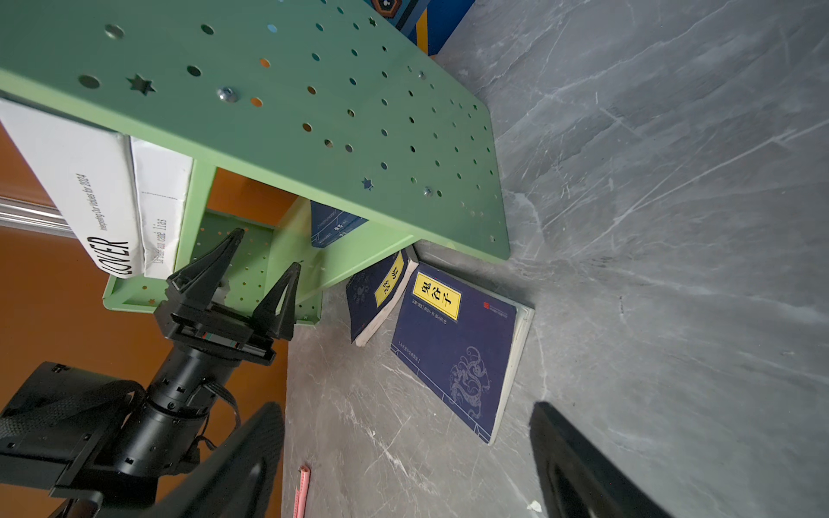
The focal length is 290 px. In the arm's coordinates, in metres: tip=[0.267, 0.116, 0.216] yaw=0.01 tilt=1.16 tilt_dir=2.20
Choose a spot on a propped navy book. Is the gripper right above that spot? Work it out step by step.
Propped navy book: pixel (376, 304)
Where the gripper would land: (626, 391)
Gap right in the picture: about -0.313 m
Gap up in the picture: about 0.110 m
Picture right, in the arm's axes = (cos(yaw), sin(yaw)) = (cos(0.01), sin(0.01)) = (1.000, 0.010)
Picture up, in the arm's axes = (-sin(yaw), cos(yaw)) = (-0.010, 1.000)
Move = gap right * picture right + gap up * picture up = -0.313 * (1.000, 0.010) + 0.110 * (-0.010, 1.000) = (-0.314, 0.107) m
Goal = tip + move = (0.267, 0.116) + (-0.314, 0.107) = (-0.047, 0.223) m
Distance to move = sqrt((-0.314)^2 + 0.107^2) = 0.332 m
Lined up (within 0.02 m)? 0.332 >= 0.02, so no
